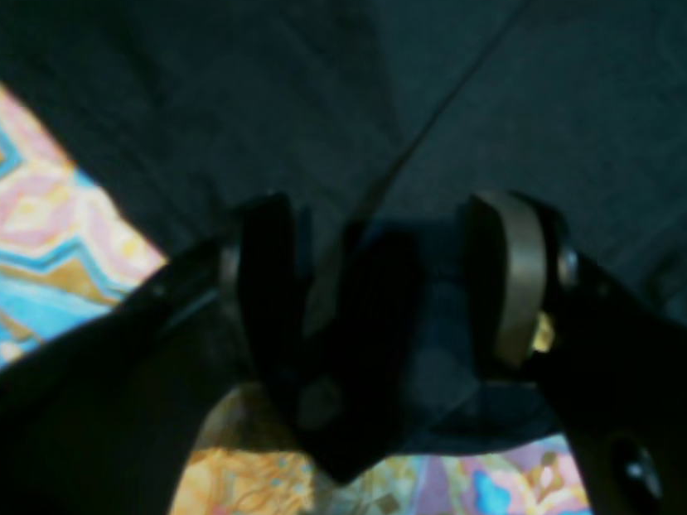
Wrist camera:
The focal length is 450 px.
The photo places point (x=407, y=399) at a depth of 0.15 m.
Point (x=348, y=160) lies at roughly 0.15 m from the camera.
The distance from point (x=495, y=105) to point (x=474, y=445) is 0.12 m.
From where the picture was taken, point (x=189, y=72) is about 0.15 m away.
